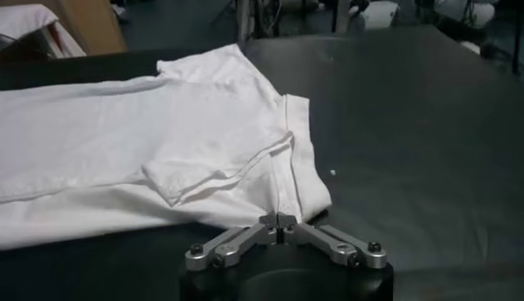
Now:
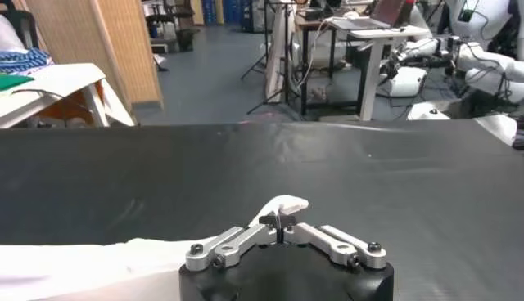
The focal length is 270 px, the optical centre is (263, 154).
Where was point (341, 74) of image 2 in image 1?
[314, 15]
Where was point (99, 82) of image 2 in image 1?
[53, 25]
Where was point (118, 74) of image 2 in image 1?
[74, 24]
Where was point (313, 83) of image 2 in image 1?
[285, 27]
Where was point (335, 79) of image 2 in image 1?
[308, 21]
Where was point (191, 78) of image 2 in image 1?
[157, 29]
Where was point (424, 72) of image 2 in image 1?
[396, 5]
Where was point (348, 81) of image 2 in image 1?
[321, 22]
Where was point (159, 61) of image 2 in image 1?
[119, 13]
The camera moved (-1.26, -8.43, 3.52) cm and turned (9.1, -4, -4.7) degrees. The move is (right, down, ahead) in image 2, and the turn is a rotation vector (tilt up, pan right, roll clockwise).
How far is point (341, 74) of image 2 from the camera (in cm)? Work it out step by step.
Same point in image 1: (314, 15)
Lens distortion: small
With the camera's turn undone = (314, 15) rotated by (-9.1, 4, 4.7) degrees = (339, 69)
Disparity in y = 69 - 74 = -5 px, too small to triangulate
Depth ≈ 327.3 cm
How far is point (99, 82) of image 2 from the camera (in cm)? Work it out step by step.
Same point in image 1: (53, 25)
Lens distortion: small
With the camera's turn undone = (53, 25) rotated by (-9.1, 4, 4.7) degrees = (101, 65)
Disparity in y = 65 - 82 = -17 px
Pixels from centre = 65 - 154 = -89 px
Depth = (focal length * move down - pixels from centre * move ahead) / disparity = (270 * (-8.43) - (-89) * 3.52) / (-17) = (-2276.1 - (-313.28)) / (-17) = -1962.82 / (-17) = 115.5 cm
